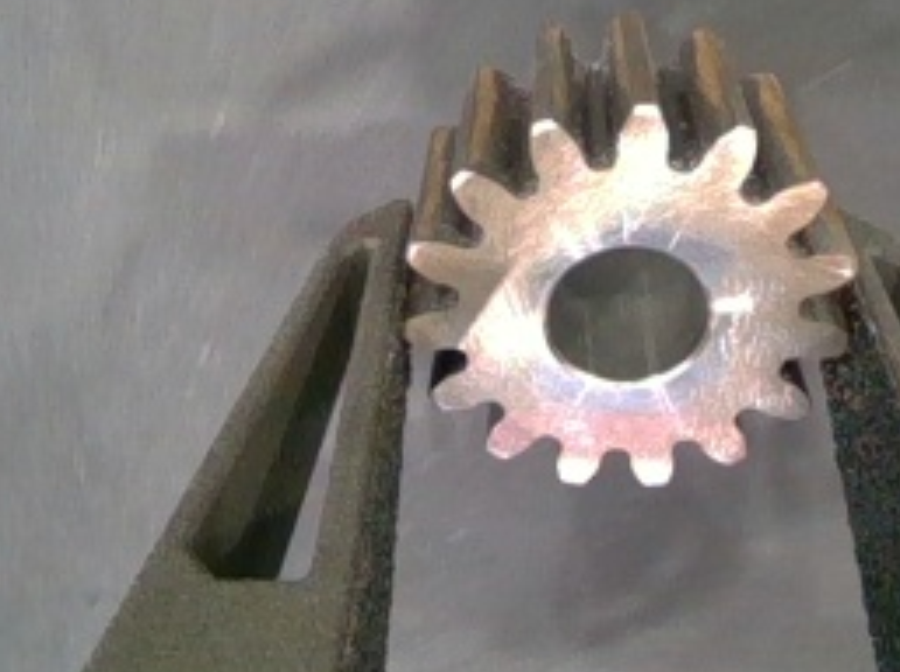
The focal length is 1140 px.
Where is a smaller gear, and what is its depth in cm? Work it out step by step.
Location: (628, 306)
Edges: (478, 86), (744, 446)
Size in pixels = √((744 − 478)² + (446 − 86)²) = 448 px
Actual size ≈ 4.5 cm
Distance = focal length × actual size / size in pixels = 1140 × 4.5 / 448 = 11.5 cm
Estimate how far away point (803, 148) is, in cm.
10.6
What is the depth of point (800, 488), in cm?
18.0
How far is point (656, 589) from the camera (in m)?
0.19
